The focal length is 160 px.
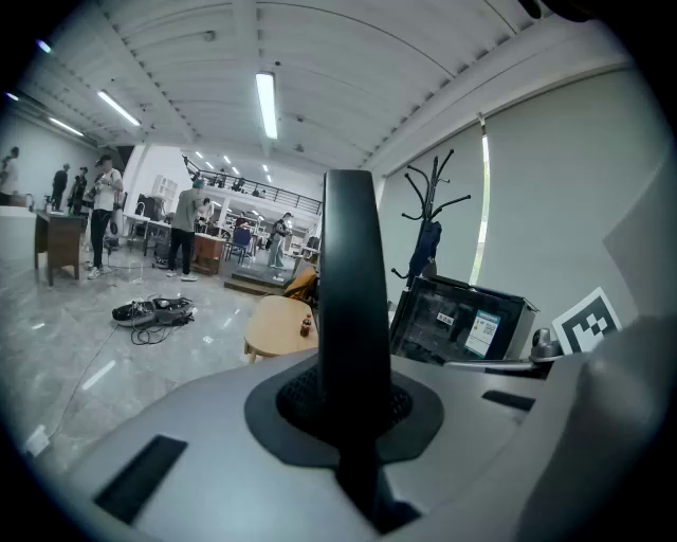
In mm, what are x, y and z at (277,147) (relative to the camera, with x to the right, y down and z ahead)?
(-1221, -2485, 2738)

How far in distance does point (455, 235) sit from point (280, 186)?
5456 millimetres

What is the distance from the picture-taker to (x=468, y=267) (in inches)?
38.50

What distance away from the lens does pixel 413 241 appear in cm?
160.2

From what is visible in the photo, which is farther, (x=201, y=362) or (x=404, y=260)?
(x=404, y=260)

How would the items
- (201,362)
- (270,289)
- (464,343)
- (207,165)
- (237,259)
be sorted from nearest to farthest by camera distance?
(464,343), (201,362), (270,289), (237,259), (207,165)

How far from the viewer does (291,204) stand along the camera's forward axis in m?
5.239

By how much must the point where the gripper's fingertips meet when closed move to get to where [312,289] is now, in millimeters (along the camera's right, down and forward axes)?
(-396, 277, 2390)

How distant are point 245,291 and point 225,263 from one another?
1254 millimetres

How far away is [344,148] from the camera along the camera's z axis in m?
2.481

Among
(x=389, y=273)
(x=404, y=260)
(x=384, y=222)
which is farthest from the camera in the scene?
(x=384, y=222)

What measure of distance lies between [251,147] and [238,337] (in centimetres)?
358.5

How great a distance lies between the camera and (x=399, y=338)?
60.1cm

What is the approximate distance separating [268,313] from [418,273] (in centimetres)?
114.6

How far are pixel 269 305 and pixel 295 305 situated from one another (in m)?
0.297

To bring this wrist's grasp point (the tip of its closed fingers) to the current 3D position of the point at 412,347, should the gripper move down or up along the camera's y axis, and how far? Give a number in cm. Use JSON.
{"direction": "down", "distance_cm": 24.1}

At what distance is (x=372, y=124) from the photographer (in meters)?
1.770

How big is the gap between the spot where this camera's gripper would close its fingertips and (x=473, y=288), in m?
0.495

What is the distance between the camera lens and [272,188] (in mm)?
4932

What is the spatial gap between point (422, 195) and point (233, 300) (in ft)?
9.653

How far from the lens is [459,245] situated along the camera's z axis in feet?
3.546

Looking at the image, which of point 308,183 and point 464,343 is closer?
point 464,343

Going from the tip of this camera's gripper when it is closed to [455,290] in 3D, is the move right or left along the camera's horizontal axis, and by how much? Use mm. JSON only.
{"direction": "right", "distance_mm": 361}

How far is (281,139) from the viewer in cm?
244.5

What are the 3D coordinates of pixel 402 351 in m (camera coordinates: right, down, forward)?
(0.256, 0.328, 0.564)

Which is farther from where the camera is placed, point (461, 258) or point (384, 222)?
point (384, 222)

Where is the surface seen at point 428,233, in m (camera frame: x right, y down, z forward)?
(0.439, -0.169, 0.701)
